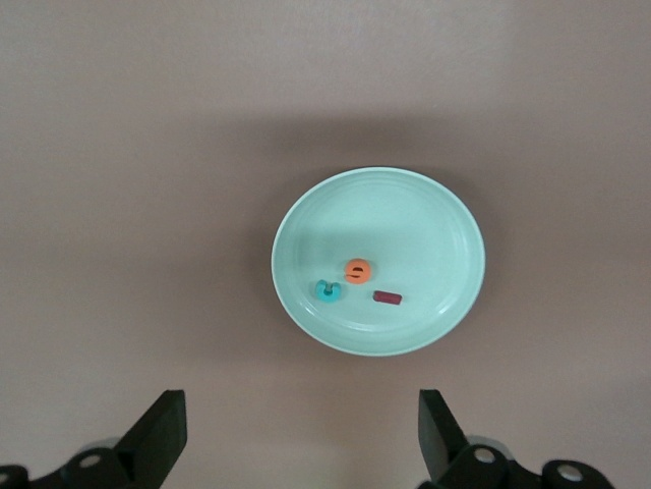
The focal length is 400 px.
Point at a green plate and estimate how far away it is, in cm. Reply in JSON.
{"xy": [394, 218], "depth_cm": 36.7}
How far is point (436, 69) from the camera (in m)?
0.317
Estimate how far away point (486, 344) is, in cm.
42.6
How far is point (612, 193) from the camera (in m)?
0.350
